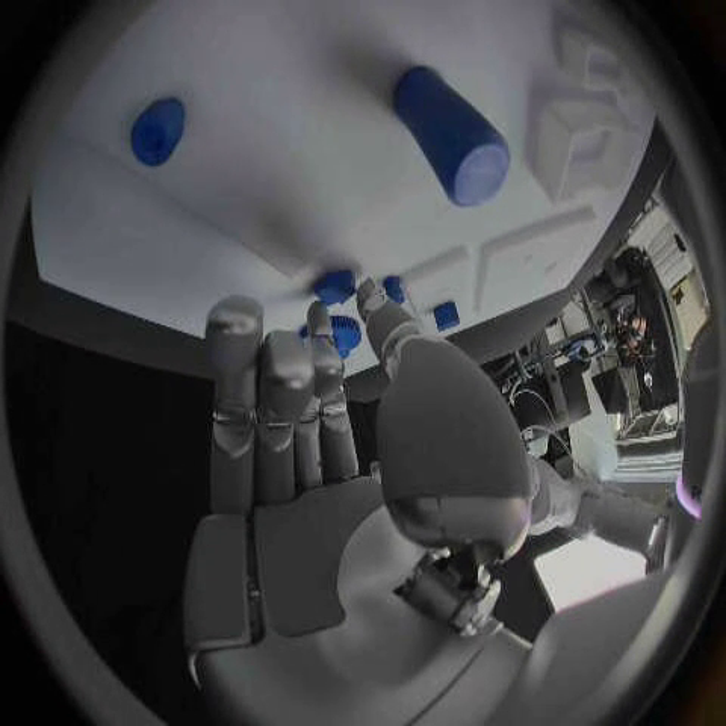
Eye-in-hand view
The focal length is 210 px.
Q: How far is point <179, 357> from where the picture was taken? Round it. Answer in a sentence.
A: Measured from the camera, point <179, 357> is 17 centimetres away.
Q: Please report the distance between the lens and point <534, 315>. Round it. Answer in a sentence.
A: The distance from the camera to point <534, 315> is 28 centimetres.
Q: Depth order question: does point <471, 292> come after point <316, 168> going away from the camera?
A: Yes.
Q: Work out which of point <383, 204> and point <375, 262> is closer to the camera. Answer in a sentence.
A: Checking point <383, 204> against point <375, 262>, the one with less depth is point <383, 204>.
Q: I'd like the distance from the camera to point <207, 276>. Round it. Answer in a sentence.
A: From the viewpoint of this photo, point <207, 276> is 10 centimetres away.
